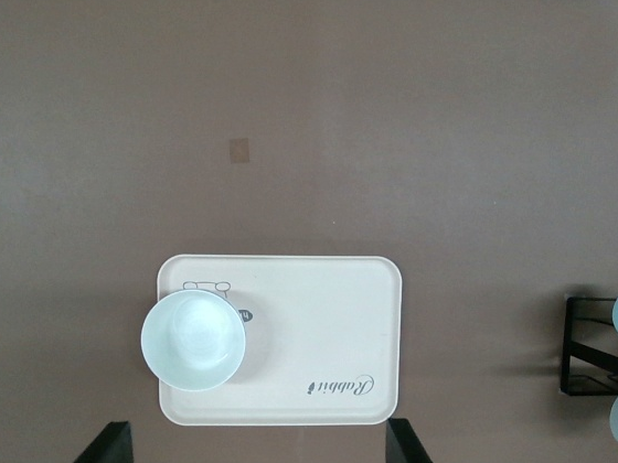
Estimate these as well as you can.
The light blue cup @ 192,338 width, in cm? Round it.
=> 12 cm
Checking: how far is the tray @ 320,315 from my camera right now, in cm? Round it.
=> 55 cm
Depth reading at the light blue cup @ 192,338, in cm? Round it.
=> 53 cm
